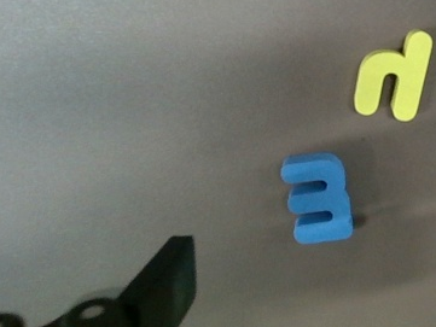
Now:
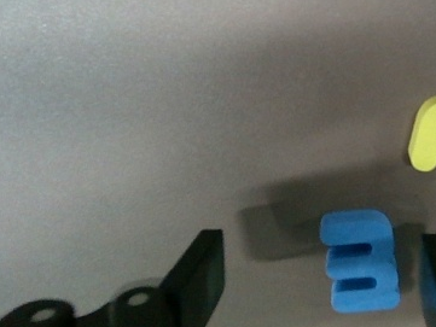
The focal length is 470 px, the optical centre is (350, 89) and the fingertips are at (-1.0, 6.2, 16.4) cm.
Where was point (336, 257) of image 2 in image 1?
[296, 194]
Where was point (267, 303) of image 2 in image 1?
[241, 240]
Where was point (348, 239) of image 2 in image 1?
[306, 178]
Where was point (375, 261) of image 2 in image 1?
[330, 196]
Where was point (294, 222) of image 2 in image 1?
[259, 165]
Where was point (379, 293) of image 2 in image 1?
[335, 225]
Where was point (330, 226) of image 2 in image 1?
[290, 167]
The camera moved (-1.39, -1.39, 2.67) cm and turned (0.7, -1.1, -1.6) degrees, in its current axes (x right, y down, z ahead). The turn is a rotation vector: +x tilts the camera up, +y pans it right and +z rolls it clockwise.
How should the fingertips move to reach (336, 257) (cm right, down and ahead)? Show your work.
Same point in image 1: (296, 194)
Lens distortion: small
With the camera's turn undone = (296, 194) rotated by (-0.7, 1.1, 1.6) degrees = (302, 198)
Shift in y = 198 − 257 = -59 px
Pixels from centre = 198 − 89 = 109 px
Depth = (focal length × move down − pixels from centre × move ahead) / shift = (470 × (-1.39) − 109 × 2.67) / (-59) = (-653.3 − 291.03) / (-59) = -944.33 / (-59) = 16.0 cm
Right of the camera = (x − centre x) × depth / focal length = (336 − 350) × 16.0 / 470 = -0.5 cm
Down from the camera = (y − centre y) × depth / focal length = (257 − 89) × 16.0 / 470 = 5.7 cm
Offset = (right, down, depth) − fingertips = (-0.5, 5.7, 16.0) − (-1.0, 6.2, 16.4) = (0.5, -0.5, -0.4) cm
Between the fingers? yes
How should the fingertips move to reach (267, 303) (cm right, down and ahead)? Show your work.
Same point in image 1: (241, 240)
Lens distortion: small
With the camera's turn undone = (241, 240) rotated by (-0.7, 1.1, 1.6) degrees = (246, 243)
Shift in y = 243 − 303 = -60 px
Pixels from centre = 243 − 89 = 154 px
Depth = (focal length × move down − pixels from centre × move ahead) / shift = (470 × (-1.39) − 154 × 2.67) / (-60) = (-653.3 − 411.18) / (-60) = -1064.48 / (-60) = 17.7 cm
Right of the camera = (x − centre x) × depth / focal length = (267 − 350) × 17.7 / 470 = -3.1 cm
Down from the camera = (y − centre y) × depth / focal length = (303 − 89) × 17.7 / 470 = 8.1 cm
Offset = (right, down, depth) − fingertips = (-3.1, 8.1, 17.7) − (-1.0, 6.2, 16.4) = (-2.1, 1.9, 1.3) cm
Between the fingers? no
